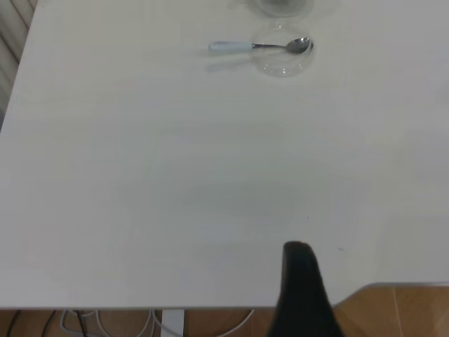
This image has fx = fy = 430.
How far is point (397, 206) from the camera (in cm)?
48.4
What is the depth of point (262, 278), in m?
0.453
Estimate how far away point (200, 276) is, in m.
0.456
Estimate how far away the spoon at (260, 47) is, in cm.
58.3
